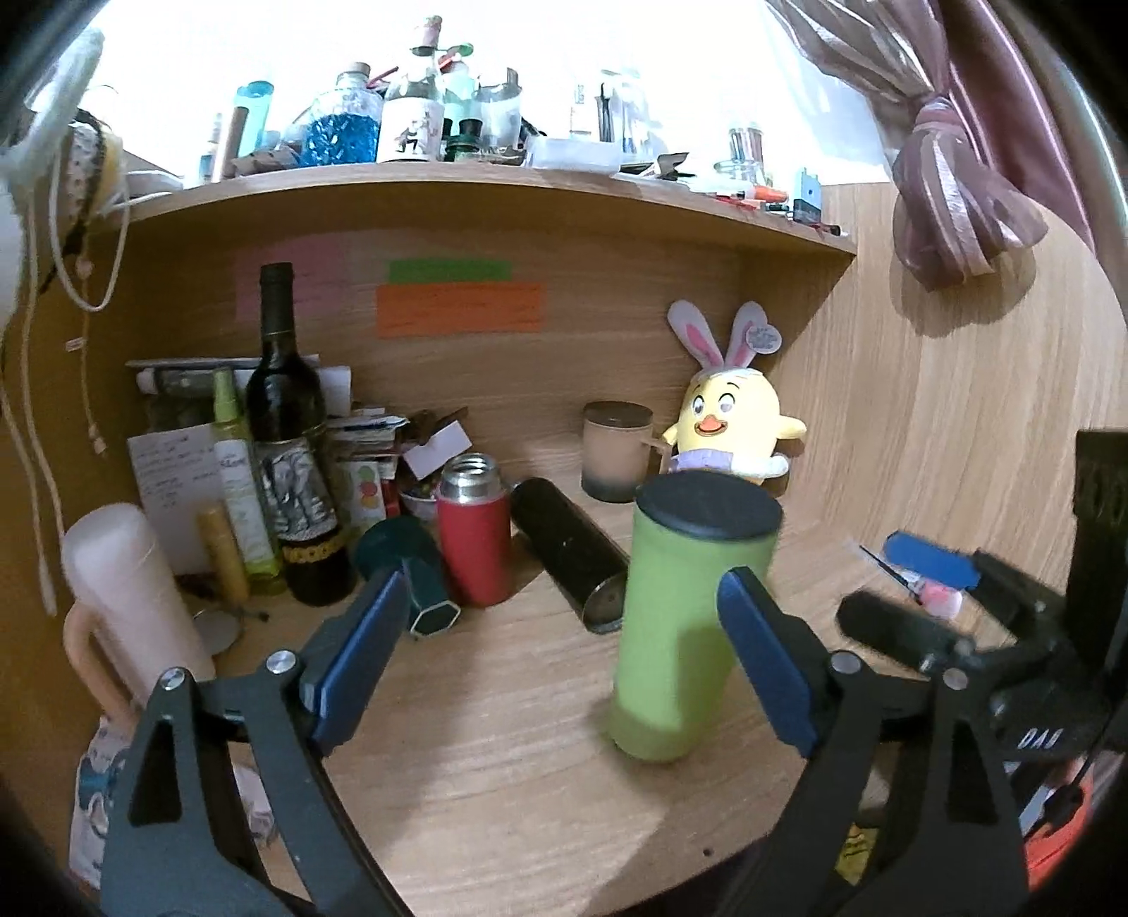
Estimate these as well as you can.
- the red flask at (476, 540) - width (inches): 2
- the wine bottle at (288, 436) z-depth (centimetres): 28
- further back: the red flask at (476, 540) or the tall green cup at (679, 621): red flask
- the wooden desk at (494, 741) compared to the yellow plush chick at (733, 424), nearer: wooden desk
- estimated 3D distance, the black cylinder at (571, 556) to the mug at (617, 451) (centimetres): 20
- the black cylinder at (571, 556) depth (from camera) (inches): 14
